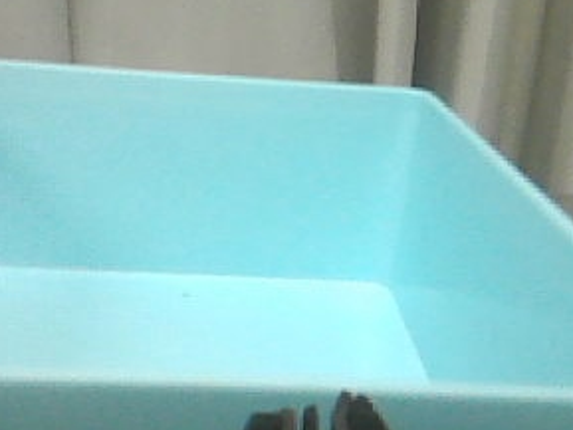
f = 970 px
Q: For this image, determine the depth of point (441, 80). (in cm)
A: Estimated at 72.3 cm.
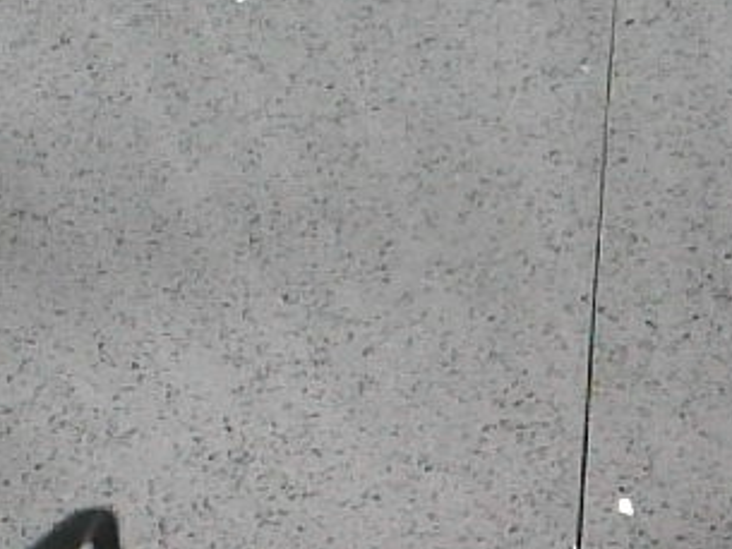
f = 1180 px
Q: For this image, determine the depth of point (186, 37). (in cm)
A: Estimated at 49.1 cm.
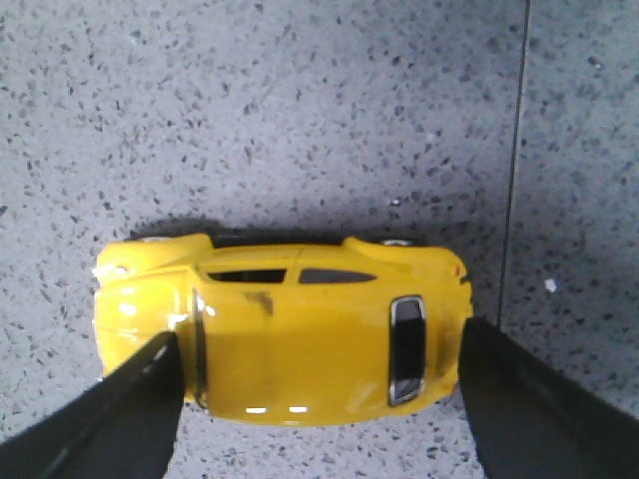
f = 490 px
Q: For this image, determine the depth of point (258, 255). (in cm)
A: Estimated at 12.1 cm.
